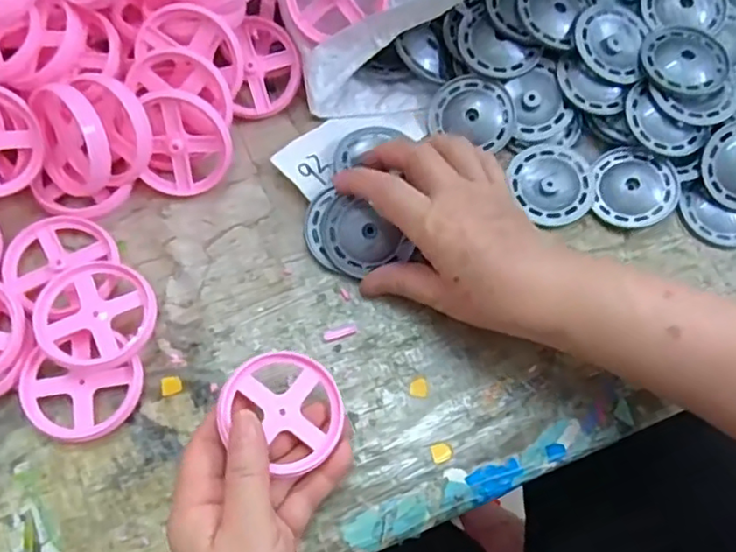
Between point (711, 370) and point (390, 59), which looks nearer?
point (711, 370)

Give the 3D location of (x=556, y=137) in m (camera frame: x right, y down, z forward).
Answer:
(0.128, -0.093, 0.427)

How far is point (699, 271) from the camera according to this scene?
1.310 ft

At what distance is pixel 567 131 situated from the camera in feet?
1.412

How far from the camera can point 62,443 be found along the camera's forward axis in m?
0.349

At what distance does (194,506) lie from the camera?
28.4 centimetres

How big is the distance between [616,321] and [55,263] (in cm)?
31.9

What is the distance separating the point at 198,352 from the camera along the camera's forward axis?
0.371 m

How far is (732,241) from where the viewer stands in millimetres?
405

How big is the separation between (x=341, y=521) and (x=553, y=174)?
25.6cm

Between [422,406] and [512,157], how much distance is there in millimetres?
183

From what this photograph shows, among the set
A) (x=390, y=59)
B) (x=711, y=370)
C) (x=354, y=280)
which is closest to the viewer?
(x=711, y=370)

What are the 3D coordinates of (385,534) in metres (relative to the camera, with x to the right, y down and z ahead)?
(0.010, 0.141, 0.336)

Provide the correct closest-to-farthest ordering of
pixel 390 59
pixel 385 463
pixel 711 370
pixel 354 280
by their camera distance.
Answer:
pixel 711 370 → pixel 385 463 → pixel 354 280 → pixel 390 59

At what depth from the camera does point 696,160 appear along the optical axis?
1.341 feet

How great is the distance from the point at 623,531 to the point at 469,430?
0.382 ft

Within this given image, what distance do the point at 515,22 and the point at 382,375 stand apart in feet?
0.826

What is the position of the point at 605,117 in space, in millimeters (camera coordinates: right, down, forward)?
(159, -106, 422)

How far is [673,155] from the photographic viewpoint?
1.345ft

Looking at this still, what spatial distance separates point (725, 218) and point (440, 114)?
19.9cm

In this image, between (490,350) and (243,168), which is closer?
(490,350)

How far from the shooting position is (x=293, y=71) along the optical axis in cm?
42.8

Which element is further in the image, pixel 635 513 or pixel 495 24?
pixel 495 24
